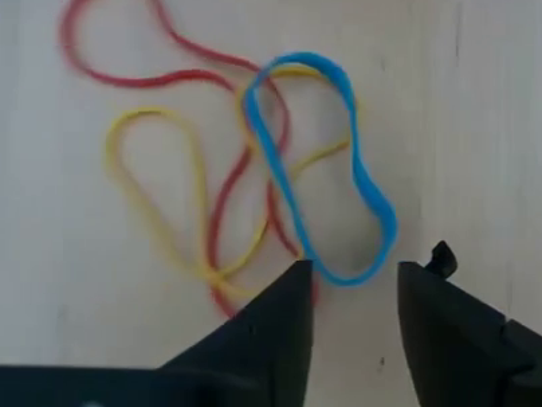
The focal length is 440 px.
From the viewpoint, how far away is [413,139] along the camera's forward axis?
13.6cm

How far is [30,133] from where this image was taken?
15.4 cm

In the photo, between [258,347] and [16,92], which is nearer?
[258,347]

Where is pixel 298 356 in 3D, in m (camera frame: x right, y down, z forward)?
(0.005, 0.028, 0.079)

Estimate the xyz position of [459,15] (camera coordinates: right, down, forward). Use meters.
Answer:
(0.063, -0.062, 0.139)

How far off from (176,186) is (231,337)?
8.6cm

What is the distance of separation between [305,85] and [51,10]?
95mm

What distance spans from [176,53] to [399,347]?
0.395 feet

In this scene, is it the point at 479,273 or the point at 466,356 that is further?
the point at 479,273

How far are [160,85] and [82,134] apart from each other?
0.102 ft

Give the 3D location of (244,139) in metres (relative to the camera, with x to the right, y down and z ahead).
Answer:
(-0.008, -0.021, 0.144)

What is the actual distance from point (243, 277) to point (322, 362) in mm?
36

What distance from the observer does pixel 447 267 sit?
0.130 meters

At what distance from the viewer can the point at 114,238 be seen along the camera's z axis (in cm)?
14.5

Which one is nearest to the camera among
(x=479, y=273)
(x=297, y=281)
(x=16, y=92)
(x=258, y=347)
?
(x=258, y=347)

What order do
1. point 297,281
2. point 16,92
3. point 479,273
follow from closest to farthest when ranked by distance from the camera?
point 297,281 < point 479,273 < point 16,92

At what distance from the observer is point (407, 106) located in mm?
138

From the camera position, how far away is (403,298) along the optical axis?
98 mm

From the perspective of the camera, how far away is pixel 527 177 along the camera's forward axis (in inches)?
5.12

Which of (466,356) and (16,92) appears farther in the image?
(16,92)

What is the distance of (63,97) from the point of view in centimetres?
15.4

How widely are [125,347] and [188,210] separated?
1.87 inches

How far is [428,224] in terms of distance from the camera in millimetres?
132
